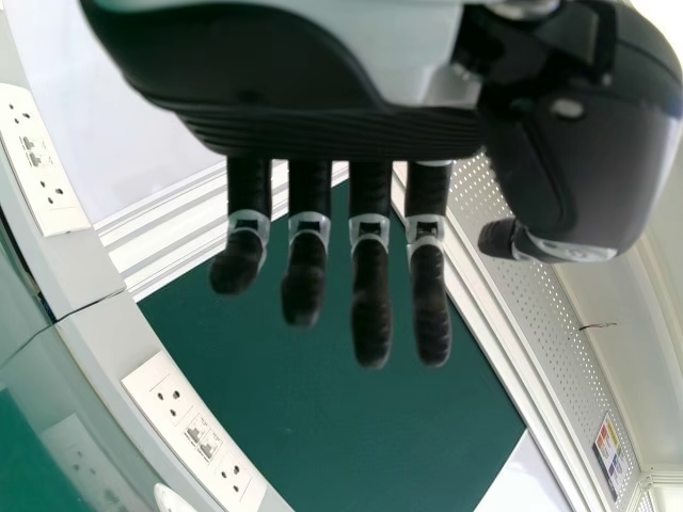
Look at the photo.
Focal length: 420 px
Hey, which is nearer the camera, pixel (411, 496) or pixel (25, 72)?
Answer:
Pixel (25, 72).
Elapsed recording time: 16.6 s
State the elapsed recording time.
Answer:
16.6 s
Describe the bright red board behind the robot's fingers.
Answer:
The board behind the fingers is actually dark green, not red.
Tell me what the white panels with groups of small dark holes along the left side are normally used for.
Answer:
They are power outlets, used for plugging in electrical devices.
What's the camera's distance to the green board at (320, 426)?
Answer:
53.7 centimeters.
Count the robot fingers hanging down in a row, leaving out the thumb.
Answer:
There are four fingers hanging down in a row.
